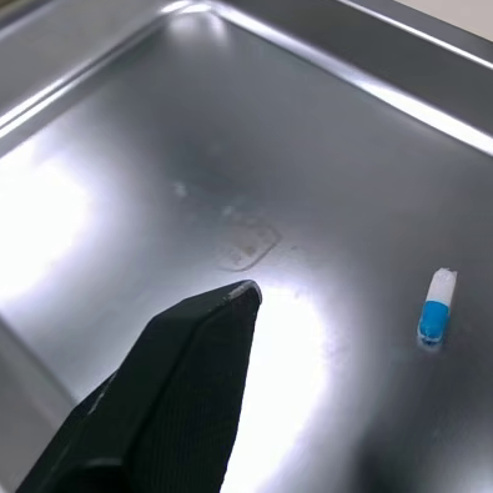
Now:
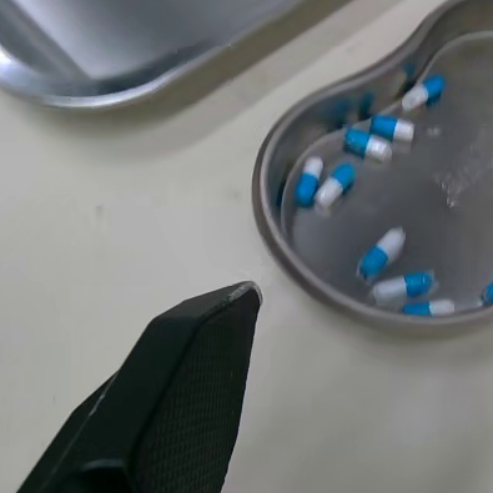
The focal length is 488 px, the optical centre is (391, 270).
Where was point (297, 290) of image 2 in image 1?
out of view
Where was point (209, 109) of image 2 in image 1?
out of view
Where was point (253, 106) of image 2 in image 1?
out of view
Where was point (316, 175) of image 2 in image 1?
out of view
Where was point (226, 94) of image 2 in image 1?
out of view
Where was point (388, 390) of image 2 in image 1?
out of view
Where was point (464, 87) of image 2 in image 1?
out of view
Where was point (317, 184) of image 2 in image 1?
out of view
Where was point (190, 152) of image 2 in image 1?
out of view
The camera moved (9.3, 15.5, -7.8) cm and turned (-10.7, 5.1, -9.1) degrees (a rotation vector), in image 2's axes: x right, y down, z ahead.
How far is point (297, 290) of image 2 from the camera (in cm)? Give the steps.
In image 1: out of view, so can't triangulate
Estimated depth ~ 18.0 cm
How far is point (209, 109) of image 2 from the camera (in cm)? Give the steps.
In image 1: out of view, so can't triangulate
Estimated depth ~ 20.2 cm
